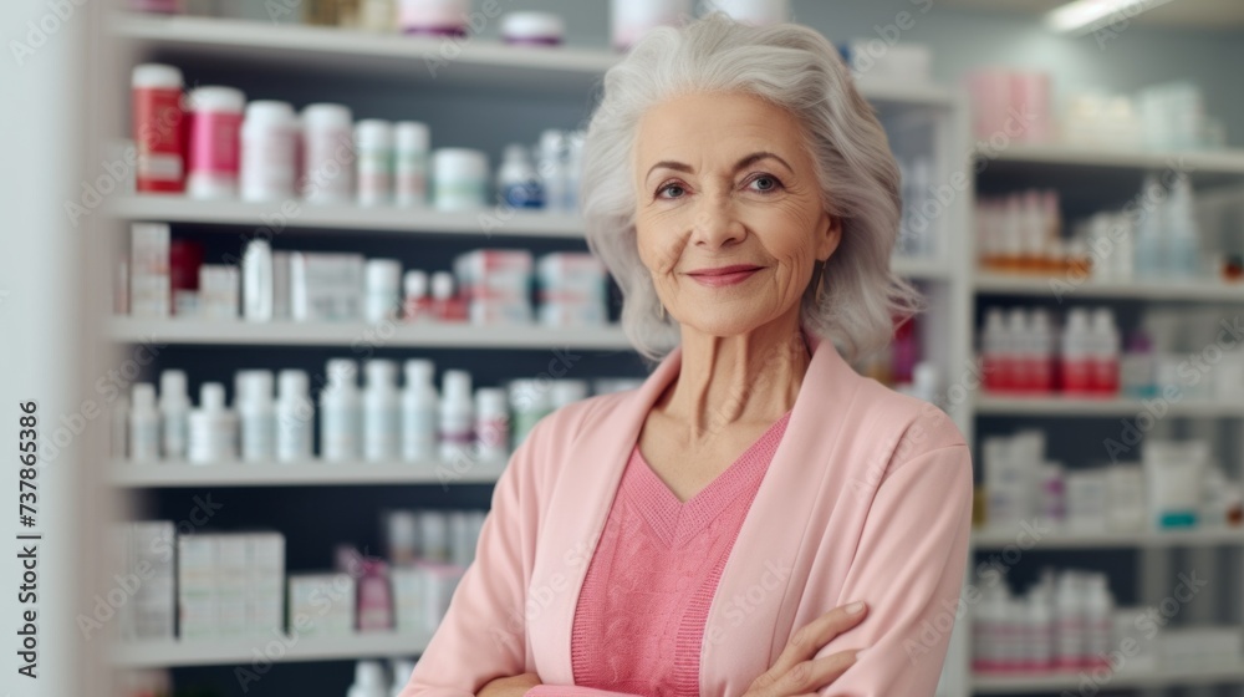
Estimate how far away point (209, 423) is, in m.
2.396
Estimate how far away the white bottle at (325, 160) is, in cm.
246.7
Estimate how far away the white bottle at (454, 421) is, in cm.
252.0
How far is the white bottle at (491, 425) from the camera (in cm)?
255.5
